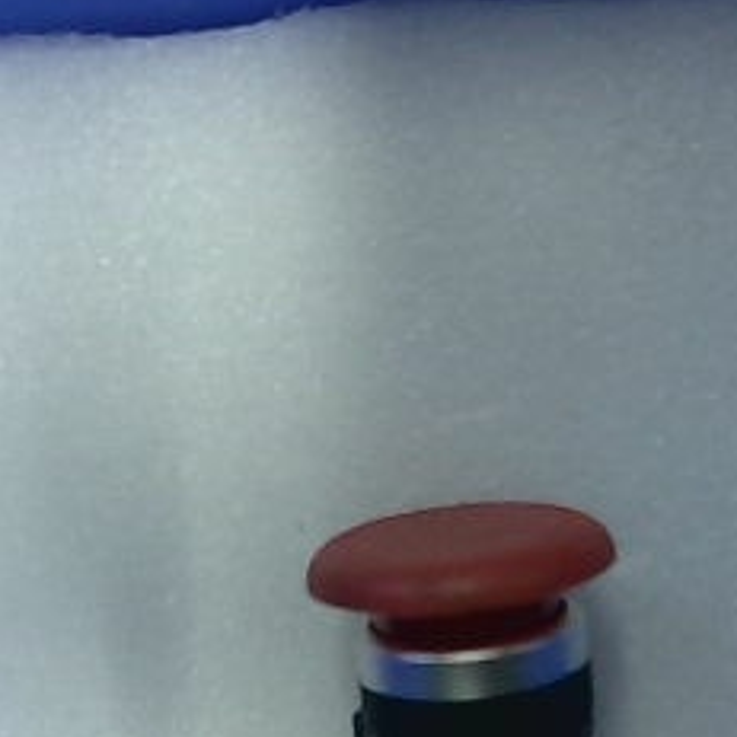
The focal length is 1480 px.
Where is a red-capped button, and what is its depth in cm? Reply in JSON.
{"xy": [473, 575], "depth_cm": 16.9}
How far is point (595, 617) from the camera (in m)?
0.205
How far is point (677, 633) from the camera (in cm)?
20.5
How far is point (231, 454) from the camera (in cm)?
20.4
